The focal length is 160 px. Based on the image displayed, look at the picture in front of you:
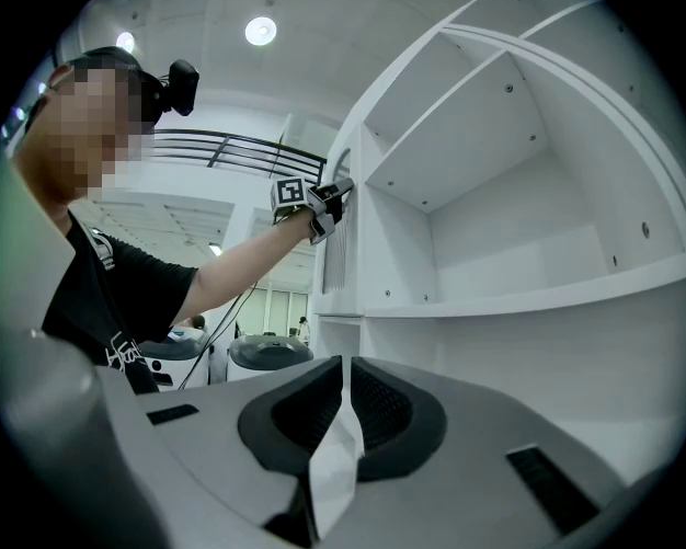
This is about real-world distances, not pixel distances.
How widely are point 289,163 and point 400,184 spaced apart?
2.67 metres

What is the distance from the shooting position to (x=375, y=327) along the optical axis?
1.022ft

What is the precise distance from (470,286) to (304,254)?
3554 mm

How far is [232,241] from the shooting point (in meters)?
1.55

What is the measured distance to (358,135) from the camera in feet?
1.47

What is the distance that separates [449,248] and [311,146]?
457.6 cm

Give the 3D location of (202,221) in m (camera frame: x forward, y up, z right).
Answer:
(2.327, 0.925, -2.478)

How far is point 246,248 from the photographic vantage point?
0.32 meters

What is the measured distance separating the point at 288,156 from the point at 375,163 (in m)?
2.66

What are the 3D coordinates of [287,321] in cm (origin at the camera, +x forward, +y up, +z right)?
(573.0, -171.4, -201.0)

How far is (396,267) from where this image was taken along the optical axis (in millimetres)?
370

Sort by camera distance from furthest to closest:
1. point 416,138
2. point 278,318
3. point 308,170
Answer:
1. point 278,318
2. point 308,170
3. point 416,138

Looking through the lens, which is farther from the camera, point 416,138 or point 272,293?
point 272,293

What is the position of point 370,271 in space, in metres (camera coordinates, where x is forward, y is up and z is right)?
(0.338, 0.007, 0.058)

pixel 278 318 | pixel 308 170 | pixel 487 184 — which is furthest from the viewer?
pixel 278 318

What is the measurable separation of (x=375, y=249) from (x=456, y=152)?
28.0 cm

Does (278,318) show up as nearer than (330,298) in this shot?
No

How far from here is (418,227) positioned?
1.454 feet

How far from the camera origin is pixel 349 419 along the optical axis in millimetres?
336

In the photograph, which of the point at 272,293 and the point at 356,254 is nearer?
the point at 356,254

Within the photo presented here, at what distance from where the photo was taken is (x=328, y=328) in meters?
0.55

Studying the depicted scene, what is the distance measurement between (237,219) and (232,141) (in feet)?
5.32

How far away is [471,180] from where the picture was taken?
31.7 cm
